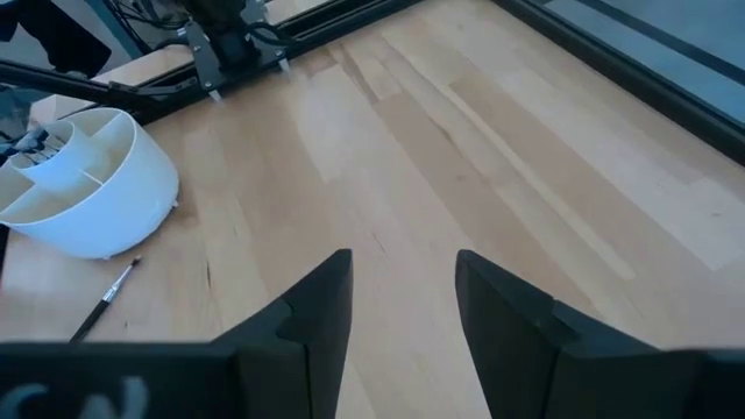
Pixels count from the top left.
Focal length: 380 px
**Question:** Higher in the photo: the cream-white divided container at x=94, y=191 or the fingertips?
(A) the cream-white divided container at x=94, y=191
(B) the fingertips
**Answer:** A

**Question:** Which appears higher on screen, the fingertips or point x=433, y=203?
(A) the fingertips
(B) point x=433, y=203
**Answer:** B

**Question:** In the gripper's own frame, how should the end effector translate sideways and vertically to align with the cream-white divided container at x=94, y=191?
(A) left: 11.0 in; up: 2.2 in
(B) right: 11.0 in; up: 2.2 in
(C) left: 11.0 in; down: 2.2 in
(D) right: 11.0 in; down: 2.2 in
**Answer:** C

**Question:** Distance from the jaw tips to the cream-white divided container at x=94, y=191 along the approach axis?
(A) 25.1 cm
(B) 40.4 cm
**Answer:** A

